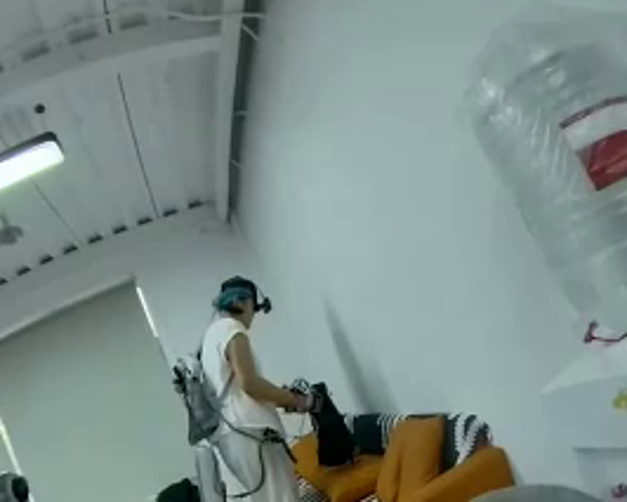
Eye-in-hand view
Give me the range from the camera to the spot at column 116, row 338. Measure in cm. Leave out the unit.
338.3
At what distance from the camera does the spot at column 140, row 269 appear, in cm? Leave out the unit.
360.6
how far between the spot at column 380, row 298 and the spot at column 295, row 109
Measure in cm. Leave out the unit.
107.4
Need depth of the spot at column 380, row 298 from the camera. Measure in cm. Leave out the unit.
150.1
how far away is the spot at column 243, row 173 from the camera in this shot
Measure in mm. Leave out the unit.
3080
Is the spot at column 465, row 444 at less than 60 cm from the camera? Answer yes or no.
No
